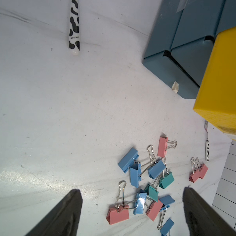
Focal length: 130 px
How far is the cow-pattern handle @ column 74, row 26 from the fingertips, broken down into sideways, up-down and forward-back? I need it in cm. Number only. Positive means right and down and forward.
[-8.4, -11.5, 18.1]

